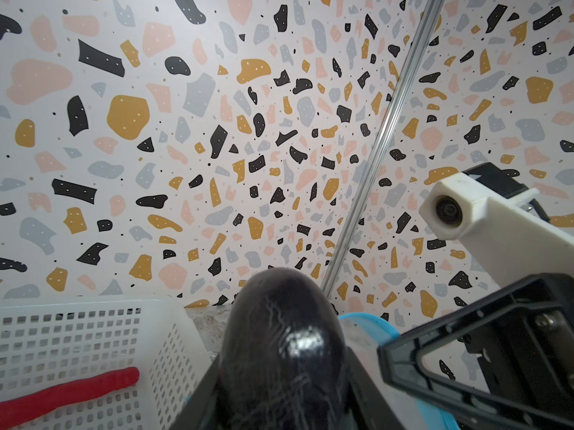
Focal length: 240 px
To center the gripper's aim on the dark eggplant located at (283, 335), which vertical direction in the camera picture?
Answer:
Up
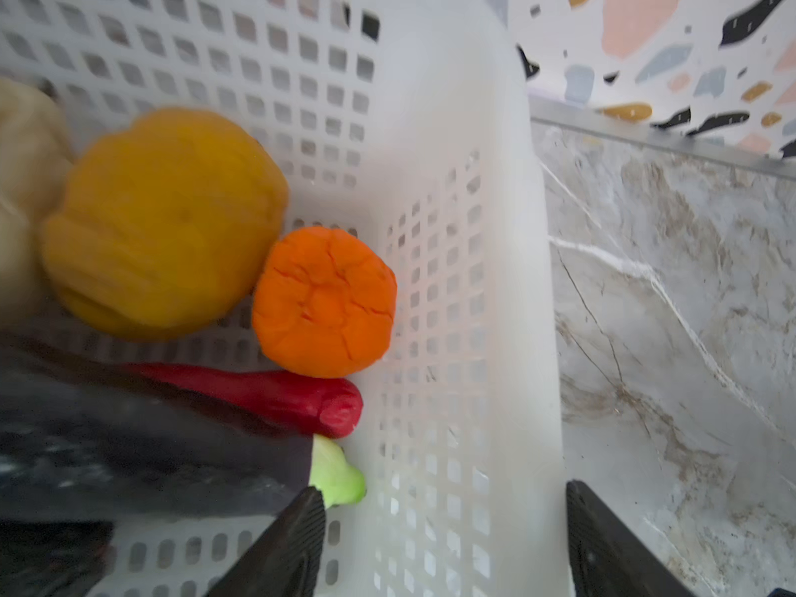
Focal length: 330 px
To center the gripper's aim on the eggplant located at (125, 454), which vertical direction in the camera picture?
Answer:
Up
